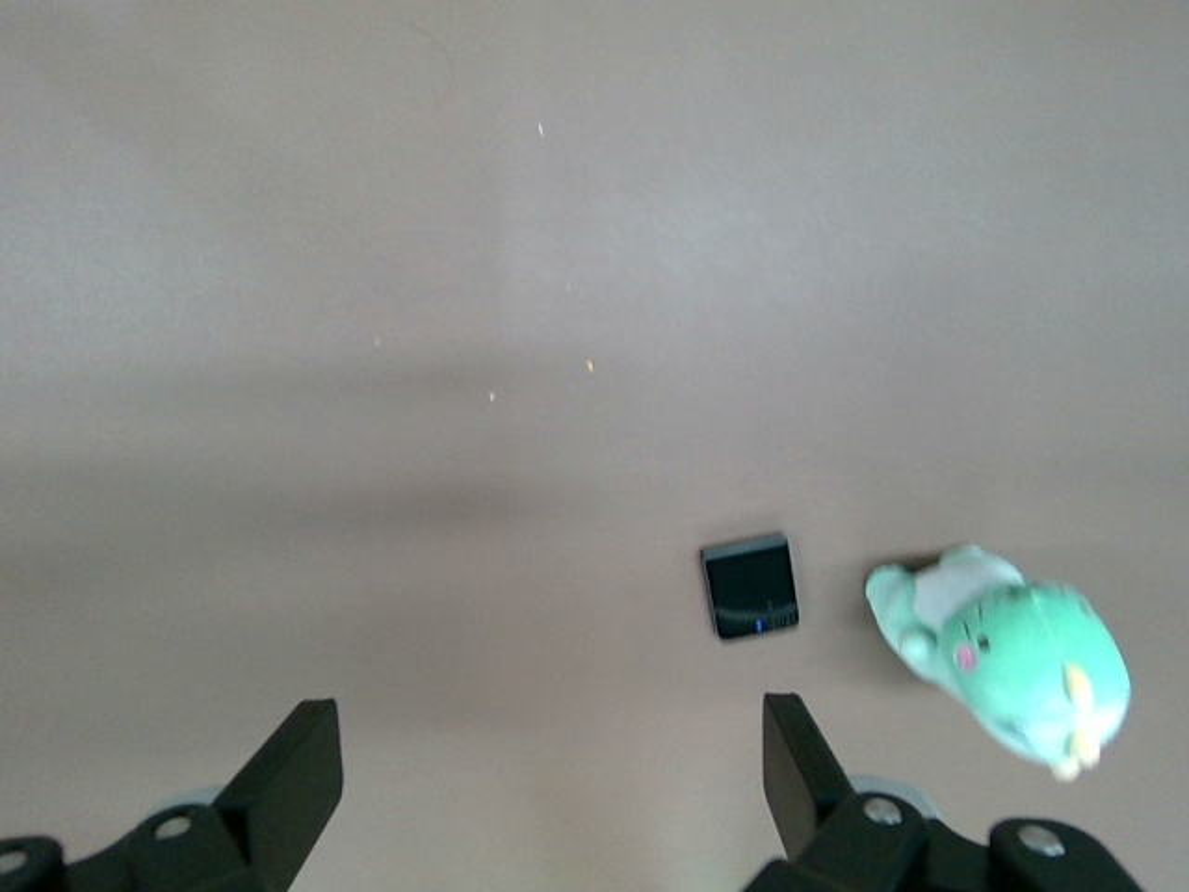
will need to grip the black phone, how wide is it about 72 millimeters
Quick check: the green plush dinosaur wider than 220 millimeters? no
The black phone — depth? about 600 millimeters
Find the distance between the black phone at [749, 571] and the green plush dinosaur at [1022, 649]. about 210 millimeters
